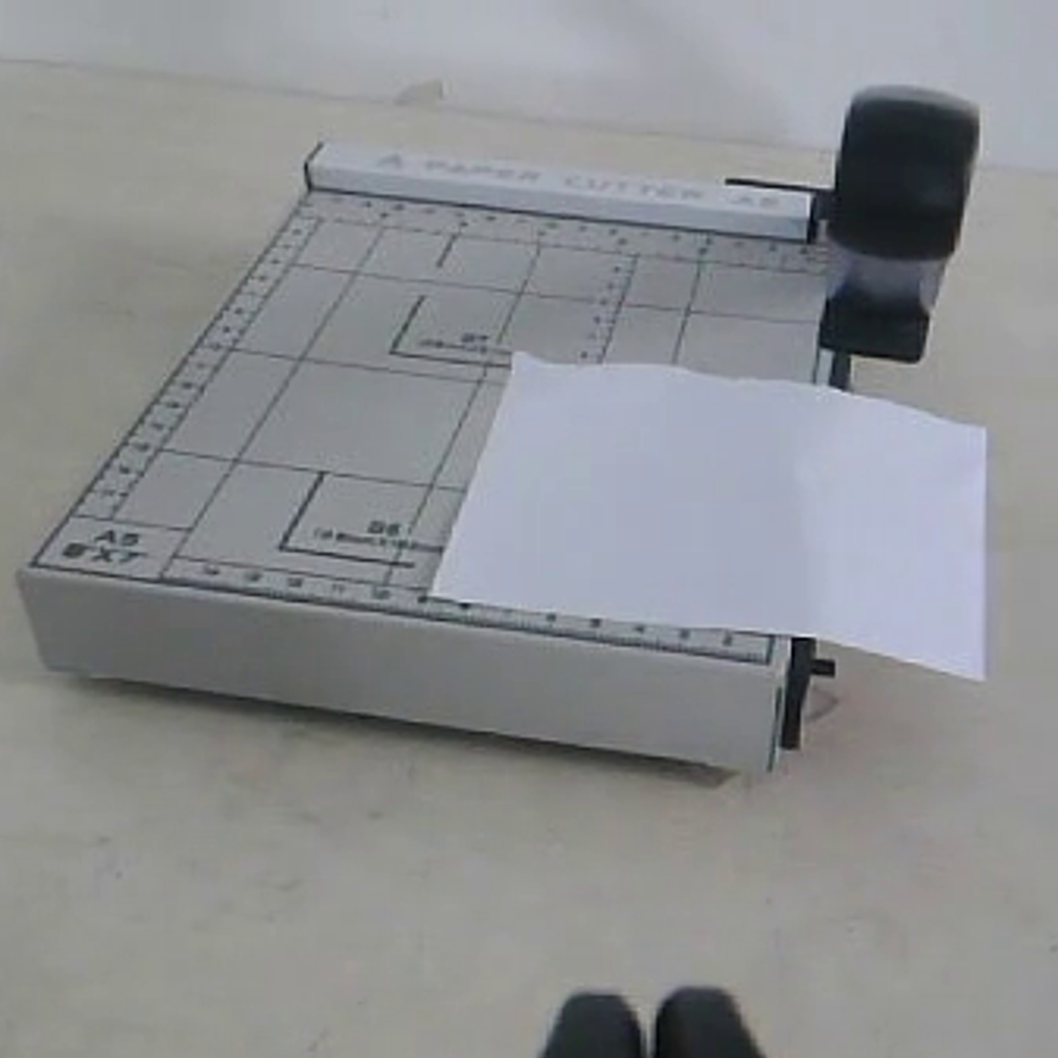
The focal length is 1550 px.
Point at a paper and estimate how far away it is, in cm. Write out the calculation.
Location: (642, 494)
Edges: (478, 469), (984, 545)
Size in pixels = sqrt((984 - 478)^2 + (545 - 469)^2) = 512 px
Physical size ≈ 12.9 cm
Distance = focal length * physical size / size in pixels = 1550 * 12.9 / 512 = 39.1 cm
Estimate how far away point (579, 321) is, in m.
0.450
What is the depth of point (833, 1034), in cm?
31.5
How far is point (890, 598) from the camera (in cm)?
36.6
